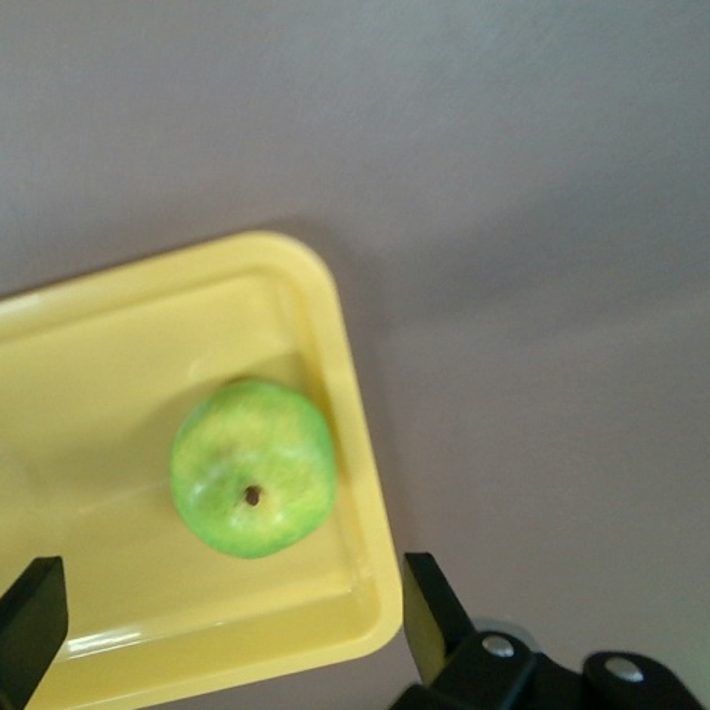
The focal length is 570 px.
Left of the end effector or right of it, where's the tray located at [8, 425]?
Left

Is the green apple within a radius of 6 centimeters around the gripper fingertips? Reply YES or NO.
NO

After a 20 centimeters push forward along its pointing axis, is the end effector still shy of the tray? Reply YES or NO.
NO

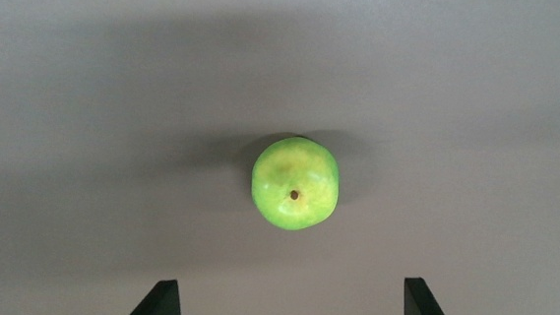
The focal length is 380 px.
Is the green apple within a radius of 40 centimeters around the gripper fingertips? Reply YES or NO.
YES

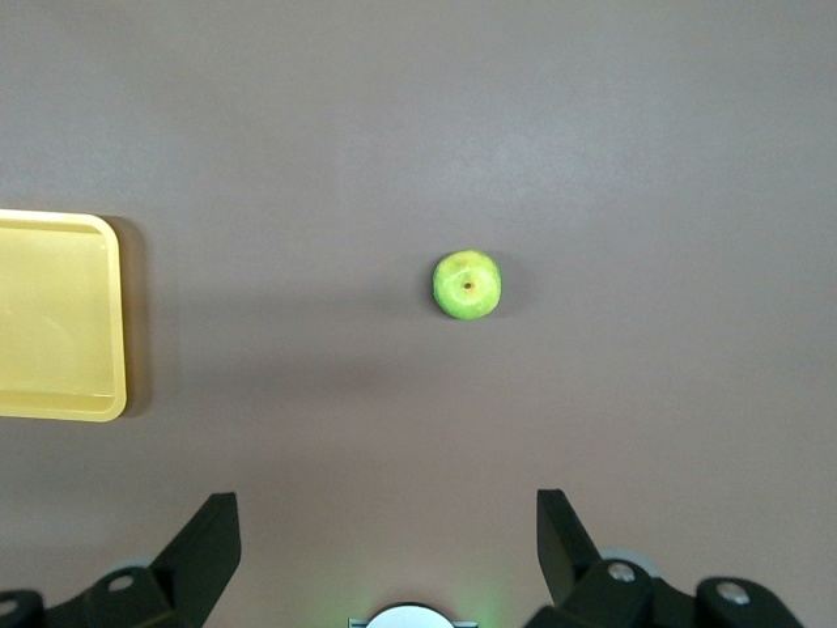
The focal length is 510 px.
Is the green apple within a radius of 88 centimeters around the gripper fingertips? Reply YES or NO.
YES

